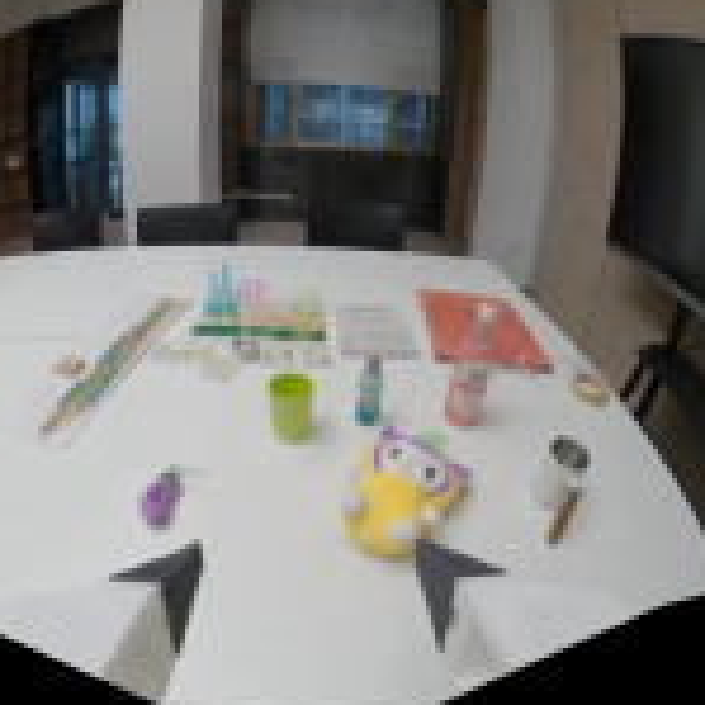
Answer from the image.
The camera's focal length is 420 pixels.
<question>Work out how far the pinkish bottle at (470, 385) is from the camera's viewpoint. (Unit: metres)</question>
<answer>The pinkish bottle at (470, 385) sits about 0.66 metres away.</answer>
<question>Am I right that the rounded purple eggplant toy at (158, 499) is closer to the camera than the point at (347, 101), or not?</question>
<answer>yep</answer>
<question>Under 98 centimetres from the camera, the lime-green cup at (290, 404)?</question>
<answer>yep</answer>
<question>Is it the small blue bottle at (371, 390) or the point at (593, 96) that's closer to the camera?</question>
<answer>Pretty sure it's the small blue bottle at (371, 390).</answer>
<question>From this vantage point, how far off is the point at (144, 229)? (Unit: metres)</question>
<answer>It's 1.72 metres away.</answer>
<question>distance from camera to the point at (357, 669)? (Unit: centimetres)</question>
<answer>Roughly 34 centimetres from the viewpoint.</answer>
